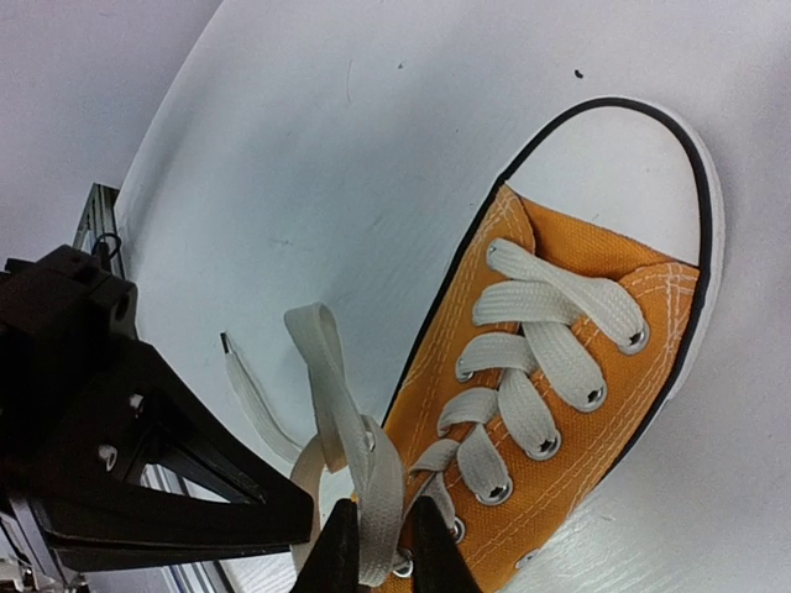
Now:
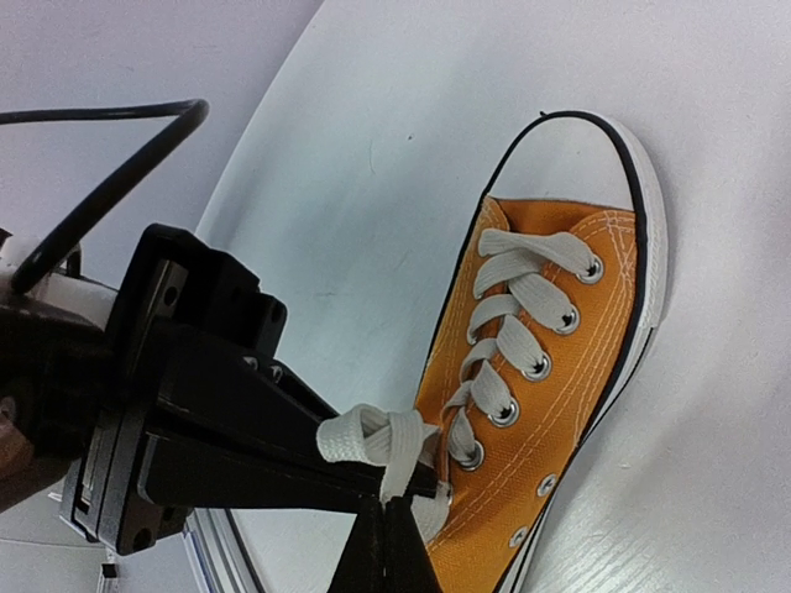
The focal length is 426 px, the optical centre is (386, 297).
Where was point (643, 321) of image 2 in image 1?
[670, 394]
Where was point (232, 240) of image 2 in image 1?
[182, 154]
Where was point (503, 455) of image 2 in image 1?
[485, 533]
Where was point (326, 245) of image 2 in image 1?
[286, 181]
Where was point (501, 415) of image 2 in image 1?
[490, 494]
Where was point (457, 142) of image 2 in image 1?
[461, 85]
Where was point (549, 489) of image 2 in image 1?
[527, 560]
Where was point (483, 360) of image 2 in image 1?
[478, 423]
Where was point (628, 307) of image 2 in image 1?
[662, 382]
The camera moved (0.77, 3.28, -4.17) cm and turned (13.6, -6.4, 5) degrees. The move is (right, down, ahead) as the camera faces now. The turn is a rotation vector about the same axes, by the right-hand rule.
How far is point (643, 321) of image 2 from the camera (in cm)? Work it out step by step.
Match in image 1: (670, 394)
Lens distortion: too large to triangulate
Estimated depth ~ 12.3 cm
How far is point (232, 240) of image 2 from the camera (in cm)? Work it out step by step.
Match in image 1: (182, 154)
Lens distortion: too large to triangulate
Estimated depth ~ 44.7 cm
